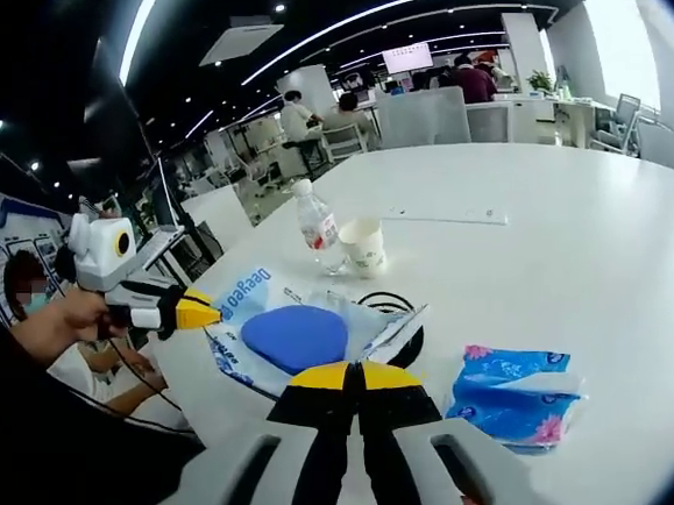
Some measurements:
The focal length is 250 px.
What's the range from the camera to the surface at (242,114) in centimetres?
=> 512.6
Let me know how far beyond the surface at (460,306) the surface at (420,178) sits along the viewing direction. Report lengths in centimetres.
=> 39.3
dist the surface at (460,306) to the surface at (413,63) in centimetres?
=> 336.3
How much further from the camera does the surface at (389,173) appear to be than the surface at (143,310) in centimetres?
=> 64.1
Which is more close to camera, the surface at (413,63) or the surface at (504,384)?
=> surface at (504,384)
